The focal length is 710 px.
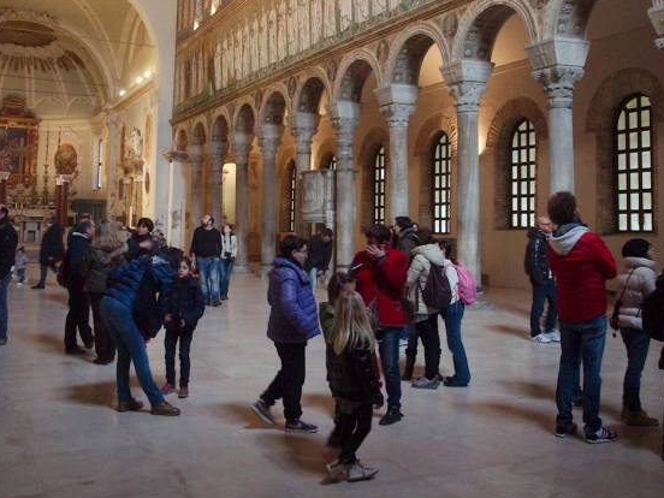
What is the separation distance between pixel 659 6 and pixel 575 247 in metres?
6.17

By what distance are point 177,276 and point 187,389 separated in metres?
0.99

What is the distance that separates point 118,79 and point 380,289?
35.1 m

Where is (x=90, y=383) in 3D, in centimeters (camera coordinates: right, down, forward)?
(-222, 124, 665)

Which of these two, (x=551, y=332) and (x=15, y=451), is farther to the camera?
(x=551, y=332)

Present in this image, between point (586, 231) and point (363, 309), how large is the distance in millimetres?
1723

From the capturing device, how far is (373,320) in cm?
429

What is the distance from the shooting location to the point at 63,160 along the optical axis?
43853 mm

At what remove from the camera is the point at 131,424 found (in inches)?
206

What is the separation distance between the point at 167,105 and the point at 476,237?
65.8ft

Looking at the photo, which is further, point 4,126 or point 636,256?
point 4,126

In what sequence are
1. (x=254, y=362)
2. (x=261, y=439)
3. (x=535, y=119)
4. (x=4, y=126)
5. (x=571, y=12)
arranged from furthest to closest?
(x=4, y=126) > (x=535, y=119) > (x=571, y=12) > (x=254, y=362) > (x=261, y=439)

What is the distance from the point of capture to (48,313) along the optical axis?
39.4ft

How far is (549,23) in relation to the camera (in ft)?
36.9

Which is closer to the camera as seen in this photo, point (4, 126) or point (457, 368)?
point (457, 368)

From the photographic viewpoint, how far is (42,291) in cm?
1596

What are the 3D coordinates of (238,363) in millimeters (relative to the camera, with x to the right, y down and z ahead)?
(-993, 1226, 7643)

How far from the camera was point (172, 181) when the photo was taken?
29.1 meters

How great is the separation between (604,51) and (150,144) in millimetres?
20838

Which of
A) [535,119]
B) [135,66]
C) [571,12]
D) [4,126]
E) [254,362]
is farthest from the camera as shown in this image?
[4,126]

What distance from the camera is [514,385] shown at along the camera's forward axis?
656 centimetres

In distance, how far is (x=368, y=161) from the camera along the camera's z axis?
78.5 ft

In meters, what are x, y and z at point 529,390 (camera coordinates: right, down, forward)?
(1.78, 1.27, 6.37)
